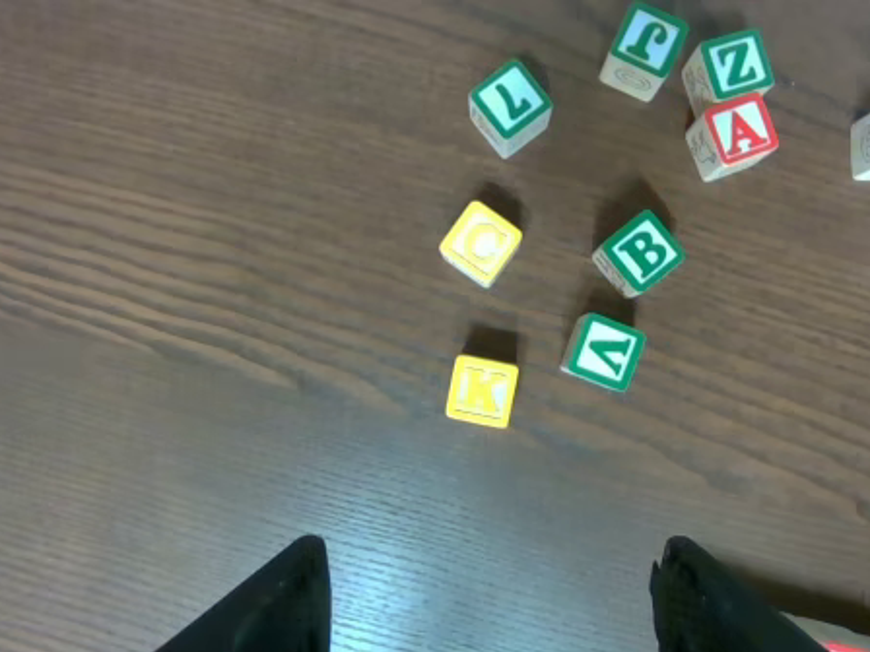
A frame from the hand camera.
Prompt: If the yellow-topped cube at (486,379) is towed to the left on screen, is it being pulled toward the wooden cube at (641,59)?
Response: no

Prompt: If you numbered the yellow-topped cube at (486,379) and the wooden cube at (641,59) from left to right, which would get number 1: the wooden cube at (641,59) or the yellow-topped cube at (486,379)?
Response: the yellow-topped cube

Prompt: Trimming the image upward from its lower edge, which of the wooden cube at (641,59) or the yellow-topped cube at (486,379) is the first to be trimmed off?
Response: the yellow-topped cube

